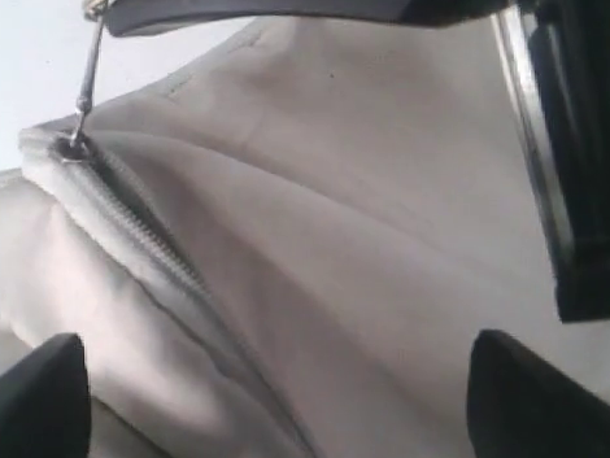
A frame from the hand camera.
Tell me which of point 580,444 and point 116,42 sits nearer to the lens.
Point 580,444.
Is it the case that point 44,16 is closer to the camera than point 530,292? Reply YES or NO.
NO.
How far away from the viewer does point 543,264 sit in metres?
0.277 m.
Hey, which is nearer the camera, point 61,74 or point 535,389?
Point 535,389.
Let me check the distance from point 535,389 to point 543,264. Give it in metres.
0.193 m.
